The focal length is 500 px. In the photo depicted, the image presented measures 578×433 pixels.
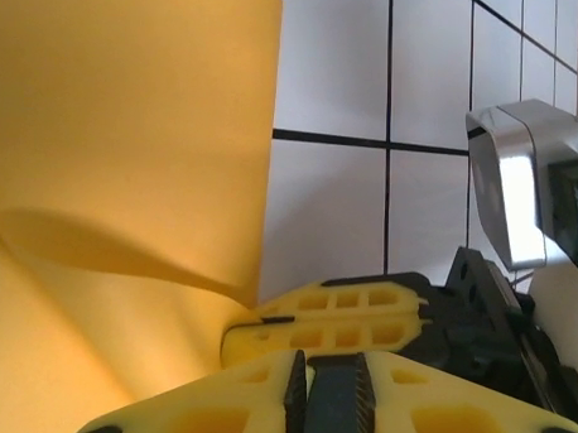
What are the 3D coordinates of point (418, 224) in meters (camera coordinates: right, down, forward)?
(0.070, 0.004, 0.268)

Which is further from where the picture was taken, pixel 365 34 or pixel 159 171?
pixel 365 34

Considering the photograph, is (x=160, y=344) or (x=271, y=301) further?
(x=271, y=301)

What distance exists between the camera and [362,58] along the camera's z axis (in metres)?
0.221

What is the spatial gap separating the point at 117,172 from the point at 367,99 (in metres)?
0.126

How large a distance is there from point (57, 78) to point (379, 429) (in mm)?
111

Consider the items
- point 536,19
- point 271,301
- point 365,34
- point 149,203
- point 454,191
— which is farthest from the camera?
point 536,19

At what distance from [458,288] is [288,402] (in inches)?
4.90

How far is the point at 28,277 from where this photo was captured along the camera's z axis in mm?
126

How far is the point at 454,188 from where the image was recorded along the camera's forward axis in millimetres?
301

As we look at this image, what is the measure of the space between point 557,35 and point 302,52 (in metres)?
0.381

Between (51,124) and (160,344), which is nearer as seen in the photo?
(51,124)

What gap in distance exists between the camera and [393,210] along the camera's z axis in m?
0.248

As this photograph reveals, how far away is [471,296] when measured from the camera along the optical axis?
6.77 inches

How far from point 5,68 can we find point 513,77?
13.87 inches

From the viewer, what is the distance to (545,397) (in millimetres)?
129

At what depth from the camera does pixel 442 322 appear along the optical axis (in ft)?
0.496

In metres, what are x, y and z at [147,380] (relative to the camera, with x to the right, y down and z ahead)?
(-0.041, 0.048, 0.151)

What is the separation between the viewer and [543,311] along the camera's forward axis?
157 millimetres

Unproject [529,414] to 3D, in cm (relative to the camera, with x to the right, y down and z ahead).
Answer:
(3.2, 2.7, 6.6)

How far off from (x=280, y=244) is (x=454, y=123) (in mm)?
163

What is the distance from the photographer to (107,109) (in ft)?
0.448

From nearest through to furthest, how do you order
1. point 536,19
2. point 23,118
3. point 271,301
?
point 23,118 → point 271,301 → point 536,19
